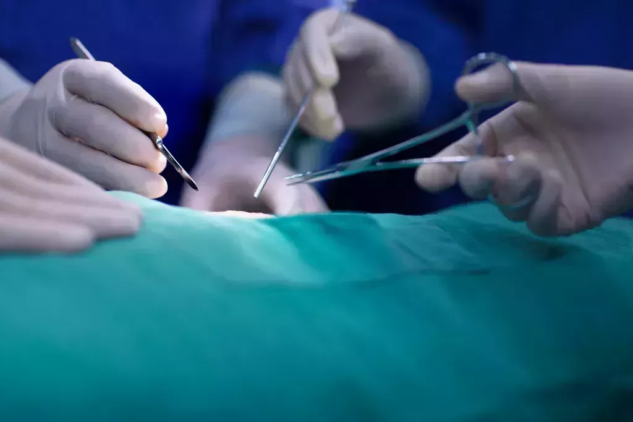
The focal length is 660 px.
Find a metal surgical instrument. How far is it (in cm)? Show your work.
Location: (418, 140)
Opposite edges: (289, 184), (519, 81)
Size in pixels = √((519 - 289)² + (184 - 81)²) = 252 px
Actual size ≈ 16.0 cm
Distance = focal length × actual size / size in pixels = 660 × 16.0 / 252 = 41.9 cm
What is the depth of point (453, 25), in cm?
57.8
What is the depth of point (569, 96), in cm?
35.4
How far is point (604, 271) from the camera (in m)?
0.358
